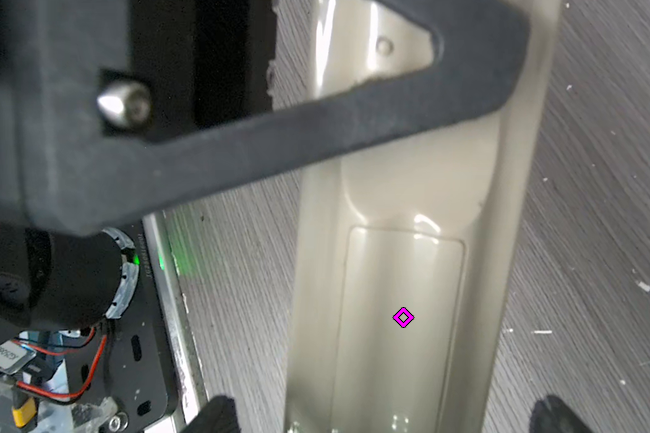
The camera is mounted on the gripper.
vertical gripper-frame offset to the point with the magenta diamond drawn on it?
Up: 2.6 cm
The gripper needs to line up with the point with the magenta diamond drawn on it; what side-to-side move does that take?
Right: 0.5 cm
